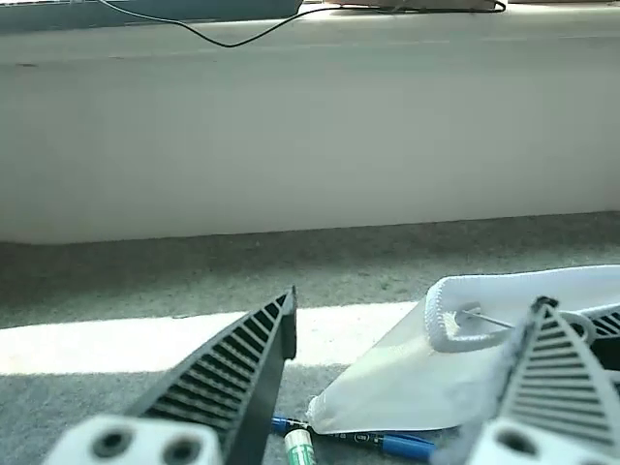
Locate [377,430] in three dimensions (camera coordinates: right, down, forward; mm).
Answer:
(51, 148, 327)

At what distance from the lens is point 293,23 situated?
45.7 centimetres

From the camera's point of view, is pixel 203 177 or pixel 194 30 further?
pixel 203 177

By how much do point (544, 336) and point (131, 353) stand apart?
407 mm

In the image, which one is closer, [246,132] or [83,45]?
[83,45]

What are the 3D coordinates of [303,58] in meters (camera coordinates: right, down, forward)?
(-0.006, -0.201, 0.507)

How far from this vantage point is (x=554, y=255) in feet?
1.78

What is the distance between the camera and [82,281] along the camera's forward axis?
1.765 feet

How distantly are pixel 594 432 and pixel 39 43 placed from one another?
544 millimetres

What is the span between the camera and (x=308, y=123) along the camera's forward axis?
1.797 feet

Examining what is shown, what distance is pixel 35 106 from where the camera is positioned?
51.7cm

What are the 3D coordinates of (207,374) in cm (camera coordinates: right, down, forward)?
(-2.2, 3.1, 9.7)

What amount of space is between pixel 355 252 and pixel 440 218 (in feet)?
0.50

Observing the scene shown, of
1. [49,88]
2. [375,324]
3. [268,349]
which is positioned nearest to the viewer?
[268,349]

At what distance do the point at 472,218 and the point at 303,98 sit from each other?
0.30m

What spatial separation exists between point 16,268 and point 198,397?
0.60 meters

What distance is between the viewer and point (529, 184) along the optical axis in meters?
0.61

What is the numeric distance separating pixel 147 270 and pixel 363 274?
0.887 feet

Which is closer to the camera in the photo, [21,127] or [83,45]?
[83,45]

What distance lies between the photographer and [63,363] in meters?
0.42

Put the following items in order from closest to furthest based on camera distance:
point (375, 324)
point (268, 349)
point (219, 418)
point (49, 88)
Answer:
point (219, 418), point (268, 349), point (375, 324), point (49, 88)

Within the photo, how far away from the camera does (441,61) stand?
20.49 inches

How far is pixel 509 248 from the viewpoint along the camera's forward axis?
560 millimetres
